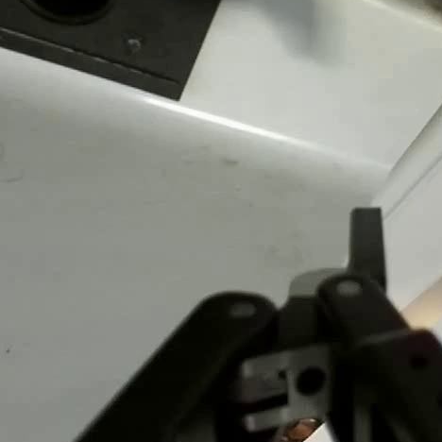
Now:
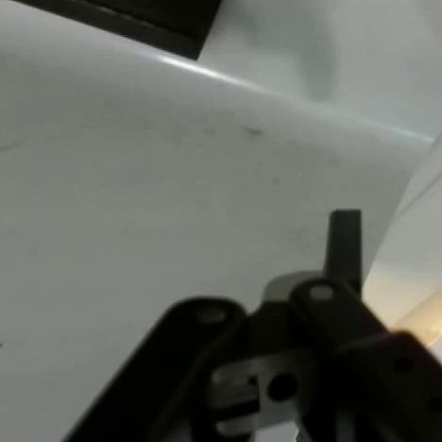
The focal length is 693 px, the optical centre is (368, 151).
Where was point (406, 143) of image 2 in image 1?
[367, 169]
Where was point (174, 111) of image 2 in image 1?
[159, 145]
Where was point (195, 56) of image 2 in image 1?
[177, 97]
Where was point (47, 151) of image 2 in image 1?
[48, 182]
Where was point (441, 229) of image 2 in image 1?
[408, 247]
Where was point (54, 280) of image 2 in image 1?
[54, 295]
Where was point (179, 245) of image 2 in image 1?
[164, 263]
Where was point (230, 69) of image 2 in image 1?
[208, 108]
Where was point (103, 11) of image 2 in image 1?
[97, 61]
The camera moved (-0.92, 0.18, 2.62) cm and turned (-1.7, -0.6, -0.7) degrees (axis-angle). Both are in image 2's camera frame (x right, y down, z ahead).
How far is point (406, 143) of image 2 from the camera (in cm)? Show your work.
Same point in image 1: (367, 169)
Lens distortion: small
Corrected for the turn = (367, 169) rotated by (1.7, 0.6, 0.7) degrees = (374, 148)
Parallax in x = 374 − 406 = -32 px
Pixels from centre = 374 − 368 = 6 px
Depth = (focal length × move right − pixels from centre × move ahead) ÷ parallax = (693 × (-0.92) − 6 × 2.62) ÷ (-32) = (-637.56 − 15.72) ÷ (-32) = -653.28 ÷ (-32) = 20.4 cm
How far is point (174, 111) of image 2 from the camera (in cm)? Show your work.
Same point in image 1: (159, 145)
Lens distortion: small
Corrected for the turn = (159, 145) rotated by (1.7, 0.6, 0.7) degrees = (167, 122)
Parallax in y = 122 − 111 = 11 px
Pixels from centre = 122 − 151 = -29 px
Depth = (focal length × move down − pixels from centre × move ahead) ÷ parallax = (693 × 0.18 − (-29) × 2.62) ÷ 11 = (124.74 − (-75.98)) ÷ 11 = 200.72 ÷ 11 = 18.2 cm
